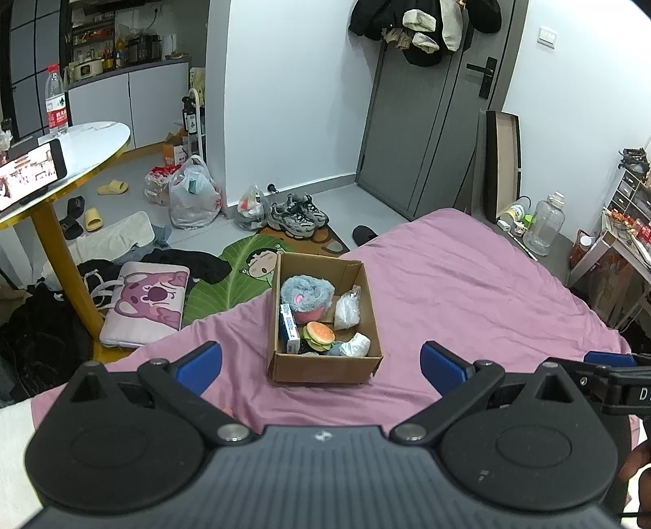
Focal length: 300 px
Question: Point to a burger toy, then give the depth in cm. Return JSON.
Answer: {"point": [320, 335], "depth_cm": 46.0}

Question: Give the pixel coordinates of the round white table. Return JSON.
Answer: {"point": [81, 138]}

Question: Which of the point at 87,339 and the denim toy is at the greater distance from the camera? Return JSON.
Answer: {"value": null}

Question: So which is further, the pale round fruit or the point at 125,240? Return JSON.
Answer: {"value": null}

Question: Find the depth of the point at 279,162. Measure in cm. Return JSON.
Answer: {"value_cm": 145.8}

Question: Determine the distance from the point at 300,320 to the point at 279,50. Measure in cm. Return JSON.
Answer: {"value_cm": 118.0}

